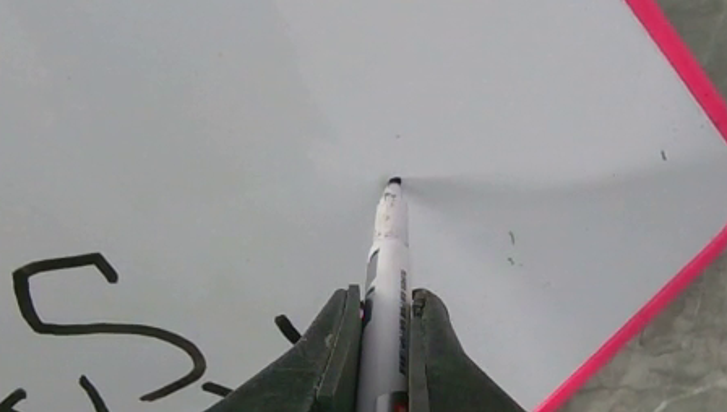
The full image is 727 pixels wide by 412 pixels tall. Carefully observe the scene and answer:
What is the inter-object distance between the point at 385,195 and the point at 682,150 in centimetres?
8.7

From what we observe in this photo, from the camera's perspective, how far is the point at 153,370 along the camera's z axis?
7.74 inches

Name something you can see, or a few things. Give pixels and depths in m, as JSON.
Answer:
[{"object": "white marker", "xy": [385, 239], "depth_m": 0.164}, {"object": "whiteboard", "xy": [203, 31], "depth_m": 0.162}]

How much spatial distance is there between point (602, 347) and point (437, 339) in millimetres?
127

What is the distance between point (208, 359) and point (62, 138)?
0.071m

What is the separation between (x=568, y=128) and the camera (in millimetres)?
187

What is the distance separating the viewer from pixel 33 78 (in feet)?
0.525

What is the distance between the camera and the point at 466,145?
18.4 cm

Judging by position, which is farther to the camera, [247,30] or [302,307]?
[302,307]

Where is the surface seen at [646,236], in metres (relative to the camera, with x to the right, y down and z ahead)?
(0.085, 0.009, 0.205)

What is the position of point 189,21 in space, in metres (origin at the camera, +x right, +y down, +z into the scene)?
(-0.038, -0.041, 0.160)

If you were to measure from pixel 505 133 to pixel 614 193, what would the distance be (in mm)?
40

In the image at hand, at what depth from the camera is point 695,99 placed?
7.43 inches

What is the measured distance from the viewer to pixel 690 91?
0.615 ft

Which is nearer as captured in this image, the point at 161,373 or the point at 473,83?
the point at 473,83

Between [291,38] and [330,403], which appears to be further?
[291,38]

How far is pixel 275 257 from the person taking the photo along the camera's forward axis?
18.8 cm

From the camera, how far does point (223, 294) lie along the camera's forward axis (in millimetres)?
191
